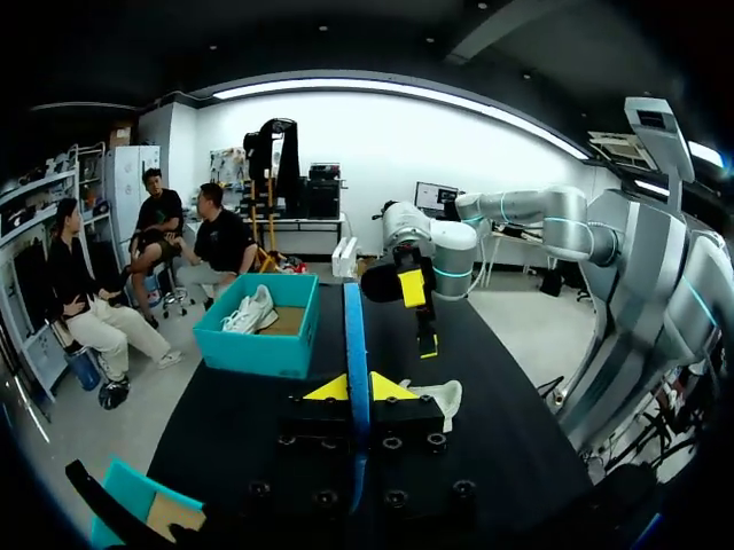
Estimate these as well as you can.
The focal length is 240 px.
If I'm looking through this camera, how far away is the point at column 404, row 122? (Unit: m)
2.67 metres
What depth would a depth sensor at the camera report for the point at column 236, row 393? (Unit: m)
0.50 metres
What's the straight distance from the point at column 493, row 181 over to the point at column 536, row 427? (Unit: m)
3.54 metres
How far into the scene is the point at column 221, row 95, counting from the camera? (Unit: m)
2.00 metres
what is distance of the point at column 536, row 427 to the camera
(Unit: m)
0.41 metres
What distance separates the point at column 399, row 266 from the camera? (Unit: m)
0.30 metres
